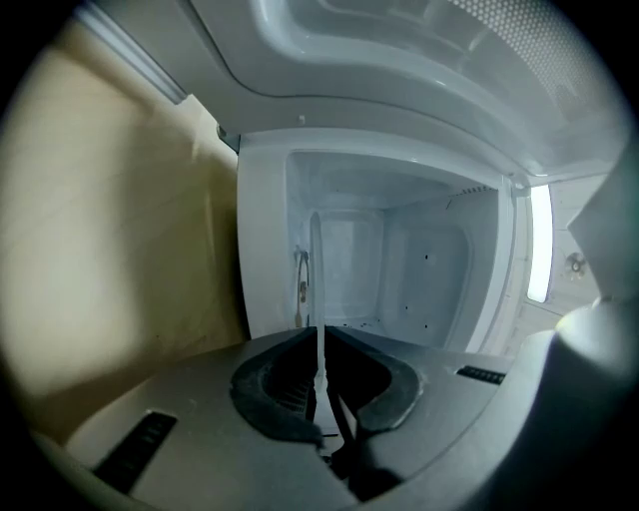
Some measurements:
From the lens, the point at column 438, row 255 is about 18.8 centimeters away.
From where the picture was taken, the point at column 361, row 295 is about 37.2 centimeters away.
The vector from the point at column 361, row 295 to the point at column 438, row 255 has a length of 22.2 centimeters.
